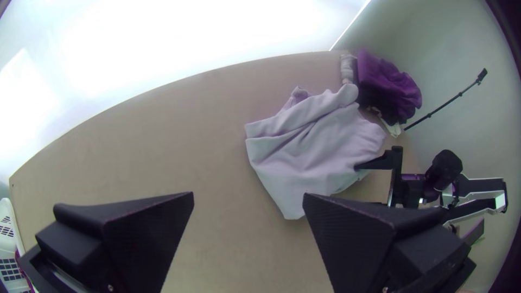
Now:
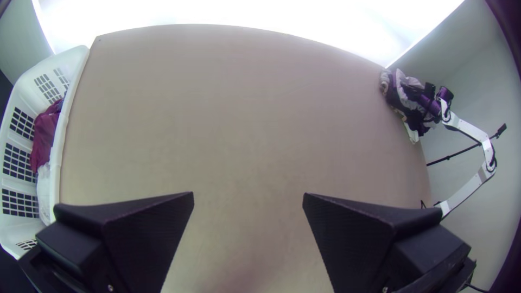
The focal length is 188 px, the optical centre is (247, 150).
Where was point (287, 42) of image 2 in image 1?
[201, 91]
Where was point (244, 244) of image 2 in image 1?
out of view
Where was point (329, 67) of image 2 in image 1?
[270, 100]
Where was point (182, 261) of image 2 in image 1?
out of view
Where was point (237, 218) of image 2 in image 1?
out of view
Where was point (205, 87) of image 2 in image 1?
hidden
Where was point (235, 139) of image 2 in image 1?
[183, 284]
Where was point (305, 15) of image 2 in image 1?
[221, 23]
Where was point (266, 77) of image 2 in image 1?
[185, 180]
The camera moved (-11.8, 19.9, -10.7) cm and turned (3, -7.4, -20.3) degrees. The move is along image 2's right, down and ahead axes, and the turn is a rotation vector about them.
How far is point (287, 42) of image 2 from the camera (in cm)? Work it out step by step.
In image 1: (201, 91)
Lens distortion: too large to triangulate
Depth by eye ~ 47.4 cm
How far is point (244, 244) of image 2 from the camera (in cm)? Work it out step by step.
In image 1: out of view, so can't triangulate
Depth by eye ~ 28.3 cm
